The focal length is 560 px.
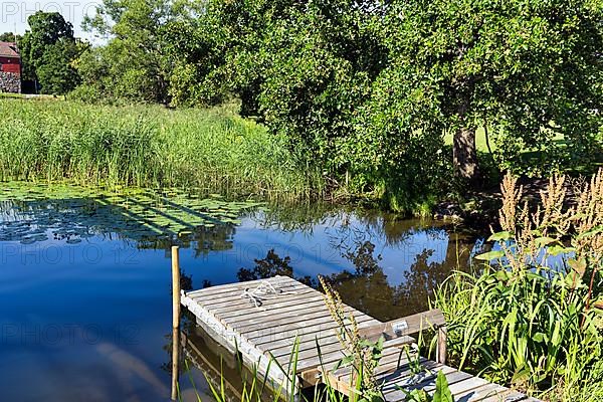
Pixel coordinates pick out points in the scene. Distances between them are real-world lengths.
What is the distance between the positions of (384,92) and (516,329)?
338 centimetres

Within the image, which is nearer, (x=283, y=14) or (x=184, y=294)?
(x=184, y=294)

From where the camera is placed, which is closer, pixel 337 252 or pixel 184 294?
pixel 184 294

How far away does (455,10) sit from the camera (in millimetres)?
6121

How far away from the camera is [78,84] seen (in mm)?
39562

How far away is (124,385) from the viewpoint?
427 cm

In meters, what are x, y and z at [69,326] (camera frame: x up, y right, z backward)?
(-1.18, -2.19, -5.34)

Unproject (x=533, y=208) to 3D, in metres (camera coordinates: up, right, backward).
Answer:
(-0.13, 4.09, -9.95)

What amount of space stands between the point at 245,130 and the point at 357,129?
26.0ft

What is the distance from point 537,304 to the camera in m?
3.92

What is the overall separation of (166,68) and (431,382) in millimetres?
29346

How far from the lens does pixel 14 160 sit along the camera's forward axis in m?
11.0

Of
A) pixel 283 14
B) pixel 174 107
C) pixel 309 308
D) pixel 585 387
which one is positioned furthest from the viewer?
pixel 174 107

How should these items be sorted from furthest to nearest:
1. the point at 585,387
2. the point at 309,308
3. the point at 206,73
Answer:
1. the point at 206,73
2. the point at 309,308
3. the point at 585,387

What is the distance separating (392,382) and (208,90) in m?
7.13

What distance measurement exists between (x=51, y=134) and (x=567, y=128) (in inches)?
367

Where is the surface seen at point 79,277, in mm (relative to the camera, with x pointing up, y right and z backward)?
(-901, -2597, -6605)

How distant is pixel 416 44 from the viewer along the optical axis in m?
6.56

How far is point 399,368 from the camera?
155 inches

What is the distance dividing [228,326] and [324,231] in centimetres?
453

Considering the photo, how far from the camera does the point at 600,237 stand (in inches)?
140

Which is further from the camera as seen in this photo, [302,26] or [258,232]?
[258,232]

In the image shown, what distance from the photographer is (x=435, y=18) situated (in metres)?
6.44
